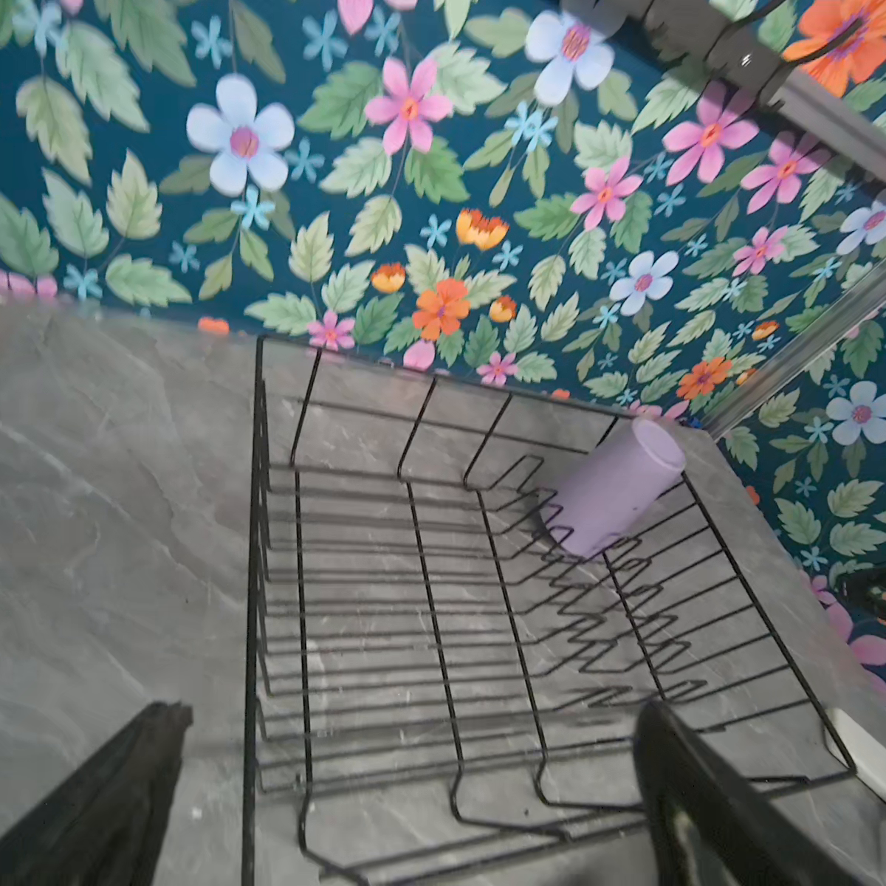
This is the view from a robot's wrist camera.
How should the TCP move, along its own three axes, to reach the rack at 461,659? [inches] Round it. The fingertips will meet the rack at 461,659 after a gripper-frame move of 2 inches right, 10 inches down and 9 inches forward.
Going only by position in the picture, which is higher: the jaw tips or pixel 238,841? In the picture, the jaw tips appear higher than pixel 238,841.
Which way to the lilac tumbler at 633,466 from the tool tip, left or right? That's right.
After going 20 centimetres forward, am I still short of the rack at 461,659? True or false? True
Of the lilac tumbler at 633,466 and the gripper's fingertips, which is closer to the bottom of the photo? The gripper's fingertips are nearer the bottom of the photo than the lilac tumbler at 633,466.
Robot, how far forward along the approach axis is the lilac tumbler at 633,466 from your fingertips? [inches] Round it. Close to 13 inches.
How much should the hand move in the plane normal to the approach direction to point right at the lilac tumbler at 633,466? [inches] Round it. To line the gripper up with the lilac tumbler at 633,466 in its own frame, it should move 8 inches right and 5 inches down.
